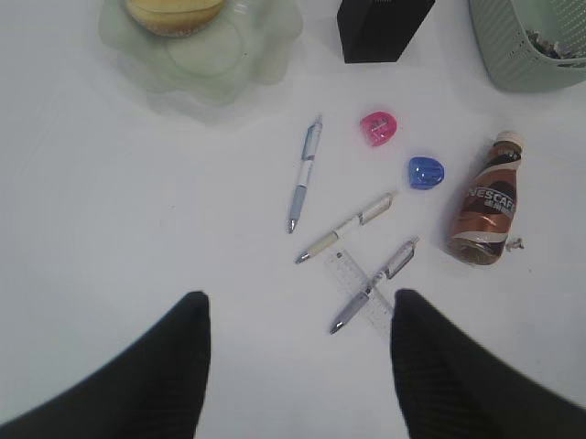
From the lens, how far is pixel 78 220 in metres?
0.465

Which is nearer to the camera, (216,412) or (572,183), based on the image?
(216,412)

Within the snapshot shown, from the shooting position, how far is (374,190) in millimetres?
528

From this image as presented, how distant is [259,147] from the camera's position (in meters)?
0.519

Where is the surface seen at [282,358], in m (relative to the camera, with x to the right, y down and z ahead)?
(-0.011, 0.156, 0.460)

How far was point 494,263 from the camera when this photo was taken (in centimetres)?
52.8

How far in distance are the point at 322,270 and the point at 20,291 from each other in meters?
0.300

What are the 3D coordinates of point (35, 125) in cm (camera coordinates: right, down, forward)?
(-27.5, -8.4, 48.4)

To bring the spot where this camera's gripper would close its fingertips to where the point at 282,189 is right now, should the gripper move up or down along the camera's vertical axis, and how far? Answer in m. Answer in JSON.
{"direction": "up", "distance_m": 0.049}

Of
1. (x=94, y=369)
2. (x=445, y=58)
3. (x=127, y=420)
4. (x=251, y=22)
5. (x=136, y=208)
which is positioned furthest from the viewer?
(x=445, y=58)

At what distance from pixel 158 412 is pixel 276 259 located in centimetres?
40.7

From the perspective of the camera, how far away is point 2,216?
455 mm

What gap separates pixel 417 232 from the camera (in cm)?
52.2

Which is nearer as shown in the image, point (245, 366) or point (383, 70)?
point (245, 366)

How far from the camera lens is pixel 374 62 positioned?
1.890ft

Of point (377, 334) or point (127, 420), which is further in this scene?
point (377, 334)

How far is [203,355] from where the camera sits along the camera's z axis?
111 millimetres

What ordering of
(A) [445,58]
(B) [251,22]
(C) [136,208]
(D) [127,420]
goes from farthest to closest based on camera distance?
(A) [445,58] > (B) [251,22] > (C) [136,208] > (D) [127,420]

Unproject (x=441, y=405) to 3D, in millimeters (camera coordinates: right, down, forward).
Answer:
(28, 38, 86)

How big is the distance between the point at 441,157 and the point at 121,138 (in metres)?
0.375

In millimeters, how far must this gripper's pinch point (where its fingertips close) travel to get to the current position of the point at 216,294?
360

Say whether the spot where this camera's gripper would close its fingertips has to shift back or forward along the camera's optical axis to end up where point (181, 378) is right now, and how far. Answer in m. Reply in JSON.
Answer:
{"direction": "back", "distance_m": 0.027}

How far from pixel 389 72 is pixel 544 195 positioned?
245 millimetres

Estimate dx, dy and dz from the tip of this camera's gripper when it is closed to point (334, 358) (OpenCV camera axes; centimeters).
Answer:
(4.0, 12.8, 34.8)

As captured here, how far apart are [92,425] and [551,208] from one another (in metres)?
0.605

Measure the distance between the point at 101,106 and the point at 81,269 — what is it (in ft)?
0.591

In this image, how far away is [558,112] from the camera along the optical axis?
1.973ft
